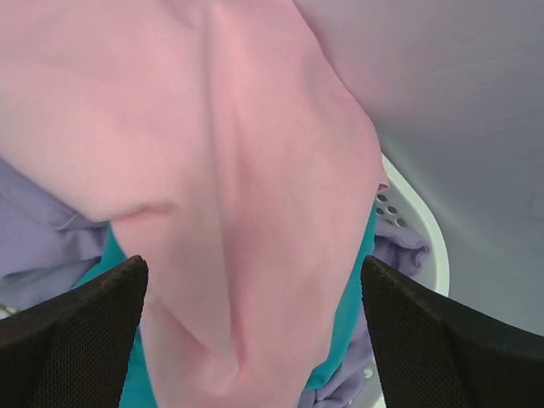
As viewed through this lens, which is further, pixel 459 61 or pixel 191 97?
pixel 459 61

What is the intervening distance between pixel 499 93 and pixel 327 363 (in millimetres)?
172

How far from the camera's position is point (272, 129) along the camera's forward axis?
200mm

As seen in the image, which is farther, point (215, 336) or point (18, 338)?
point (215, 336)

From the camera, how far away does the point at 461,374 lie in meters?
0.076

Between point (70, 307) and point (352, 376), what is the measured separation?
228mm

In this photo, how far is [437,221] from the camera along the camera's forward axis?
300 millimetres

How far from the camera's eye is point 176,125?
16.9 cm

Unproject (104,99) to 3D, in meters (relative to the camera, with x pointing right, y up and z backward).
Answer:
(-0.067, 0.042, -0.166)

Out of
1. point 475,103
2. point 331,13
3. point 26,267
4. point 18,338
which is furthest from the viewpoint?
point 331,13

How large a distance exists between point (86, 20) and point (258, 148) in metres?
0.091

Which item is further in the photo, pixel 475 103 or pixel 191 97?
pixel 475 103

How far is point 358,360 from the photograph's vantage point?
278mm

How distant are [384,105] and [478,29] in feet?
0.264

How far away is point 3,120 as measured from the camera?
0.168 m

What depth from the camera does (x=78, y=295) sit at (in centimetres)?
10.2

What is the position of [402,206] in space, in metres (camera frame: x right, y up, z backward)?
(0.086, -0.001, -0.278)

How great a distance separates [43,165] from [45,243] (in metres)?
0.041

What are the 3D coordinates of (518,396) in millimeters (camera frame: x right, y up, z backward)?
(35, -27, -60)

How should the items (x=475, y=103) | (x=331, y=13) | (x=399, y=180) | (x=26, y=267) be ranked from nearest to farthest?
(x=26, y=267) < (x=475, y=103) < (x=331, y=13) < (x=399, y=180)

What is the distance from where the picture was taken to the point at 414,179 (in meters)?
0.288

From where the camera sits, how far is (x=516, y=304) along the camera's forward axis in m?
0.318

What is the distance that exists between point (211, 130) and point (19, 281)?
12.4 cm
